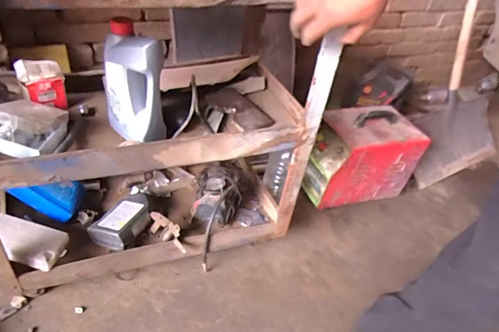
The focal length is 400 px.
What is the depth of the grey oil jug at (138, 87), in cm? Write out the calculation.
Opposite edges: (129, 19), (133, 142)
True size ≈ 23.6 cm
Apparent size = √((133 - 129)² + (142 - 19)²) = 123 px
Distance = focal length × true size / apparent size = 400 × 23.6 / 123 = 76.7 cm
